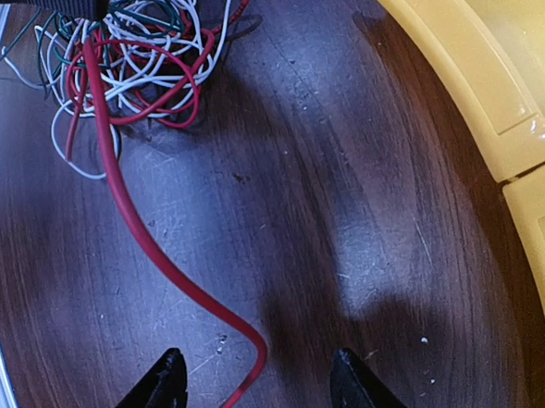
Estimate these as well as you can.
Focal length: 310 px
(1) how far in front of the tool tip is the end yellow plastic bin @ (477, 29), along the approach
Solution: 3.7 centimetres ahead.
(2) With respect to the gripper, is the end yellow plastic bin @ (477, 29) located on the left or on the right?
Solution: right
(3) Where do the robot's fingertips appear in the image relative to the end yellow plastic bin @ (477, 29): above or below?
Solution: The robot's fingertips appear below the end yellow plastic bin @ (477, 29) in the image.
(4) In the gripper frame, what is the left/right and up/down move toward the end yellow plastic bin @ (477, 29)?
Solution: It's 7.9 centimetres to the right and 11.0 centimetres up in the gripper's frame.
